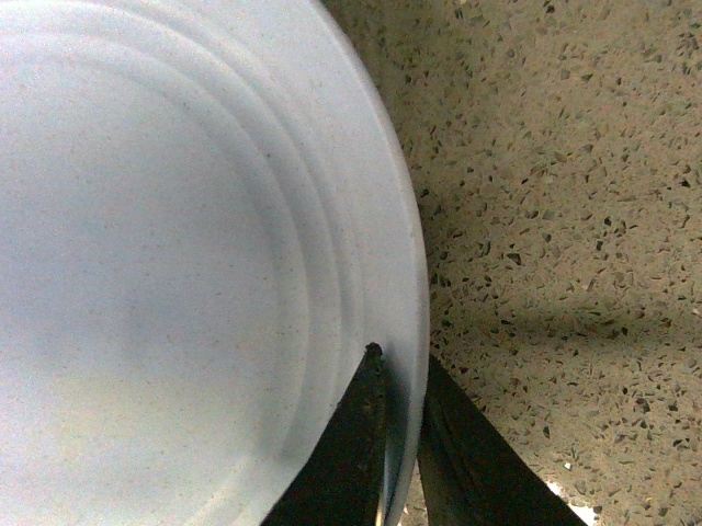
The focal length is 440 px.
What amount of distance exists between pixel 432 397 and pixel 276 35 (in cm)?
8.4

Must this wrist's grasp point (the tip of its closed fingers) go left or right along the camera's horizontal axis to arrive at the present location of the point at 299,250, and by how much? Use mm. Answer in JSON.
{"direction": "left", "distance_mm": 21}

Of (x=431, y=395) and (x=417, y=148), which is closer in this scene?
(x=431, y=395)

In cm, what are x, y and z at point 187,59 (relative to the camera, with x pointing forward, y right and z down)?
(11.5, -4.4, -5.6)

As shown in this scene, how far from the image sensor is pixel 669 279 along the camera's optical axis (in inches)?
4.40

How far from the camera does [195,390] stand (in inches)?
4.59

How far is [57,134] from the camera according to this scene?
12.0 centimetres

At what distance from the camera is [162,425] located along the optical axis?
4.62 inches

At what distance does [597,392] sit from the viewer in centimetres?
11.3

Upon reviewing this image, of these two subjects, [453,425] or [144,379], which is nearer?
[453,425]

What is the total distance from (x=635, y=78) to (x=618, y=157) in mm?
21

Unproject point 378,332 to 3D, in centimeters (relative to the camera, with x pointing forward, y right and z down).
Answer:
(9.8, 0.6, 1.4)

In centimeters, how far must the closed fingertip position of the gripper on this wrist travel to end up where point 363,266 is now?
2.4

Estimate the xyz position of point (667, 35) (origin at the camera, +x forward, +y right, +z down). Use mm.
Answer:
(112, 82, -61)

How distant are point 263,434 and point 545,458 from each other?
7.4 centimetres

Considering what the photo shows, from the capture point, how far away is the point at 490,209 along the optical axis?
116 mm

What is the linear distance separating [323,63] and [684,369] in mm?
116

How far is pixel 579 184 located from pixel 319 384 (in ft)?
0.280

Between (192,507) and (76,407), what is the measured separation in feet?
0.138

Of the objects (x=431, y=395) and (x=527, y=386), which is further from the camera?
(x=527, y=386)

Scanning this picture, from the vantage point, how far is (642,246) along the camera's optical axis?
0.368 ft

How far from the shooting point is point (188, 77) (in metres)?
0.117

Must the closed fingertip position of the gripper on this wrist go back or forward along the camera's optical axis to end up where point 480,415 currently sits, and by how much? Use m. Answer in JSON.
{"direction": "back", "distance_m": 0.023}

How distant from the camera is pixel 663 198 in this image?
0.367 feet

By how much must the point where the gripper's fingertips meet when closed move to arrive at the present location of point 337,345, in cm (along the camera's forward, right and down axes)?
(1.1, -1.1, -0.3)
